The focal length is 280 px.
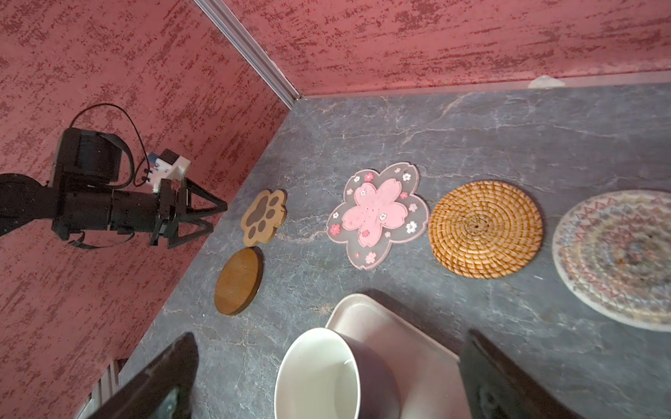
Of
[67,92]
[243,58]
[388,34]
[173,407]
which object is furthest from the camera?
[243,58]

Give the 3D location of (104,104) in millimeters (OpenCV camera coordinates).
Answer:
(-444, -190, 502)

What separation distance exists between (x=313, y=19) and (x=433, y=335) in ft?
1.61

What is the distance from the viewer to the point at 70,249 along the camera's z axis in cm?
52.4

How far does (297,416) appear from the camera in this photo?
9.89 inches

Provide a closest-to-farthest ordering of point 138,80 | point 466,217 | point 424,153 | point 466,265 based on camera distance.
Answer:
1. point 466,265
2. point 466,217
3. point 424,153
4. point 138,80

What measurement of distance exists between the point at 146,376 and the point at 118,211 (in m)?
0.40

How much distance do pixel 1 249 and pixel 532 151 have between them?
2.684 ft

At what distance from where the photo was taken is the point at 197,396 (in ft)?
1.40

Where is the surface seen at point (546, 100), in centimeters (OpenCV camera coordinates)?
(24.6, -12.1, 32.7)

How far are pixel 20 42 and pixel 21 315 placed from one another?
0.45m

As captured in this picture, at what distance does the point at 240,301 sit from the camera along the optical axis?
1.488 ft

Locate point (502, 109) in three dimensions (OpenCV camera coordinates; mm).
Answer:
(211, -121, 355)

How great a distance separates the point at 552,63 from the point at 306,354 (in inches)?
16.58

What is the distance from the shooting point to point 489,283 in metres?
0.28

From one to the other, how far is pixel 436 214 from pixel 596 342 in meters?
0.16

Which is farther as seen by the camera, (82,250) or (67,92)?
(82,250)

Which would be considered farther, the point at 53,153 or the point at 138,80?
the point at 138,80

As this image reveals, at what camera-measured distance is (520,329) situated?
9.85 inches

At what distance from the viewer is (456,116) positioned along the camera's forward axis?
1.278 ft

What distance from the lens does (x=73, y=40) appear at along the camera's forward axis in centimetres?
45.3

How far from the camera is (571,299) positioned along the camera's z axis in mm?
240

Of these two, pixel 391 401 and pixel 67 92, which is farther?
pixel 67 92
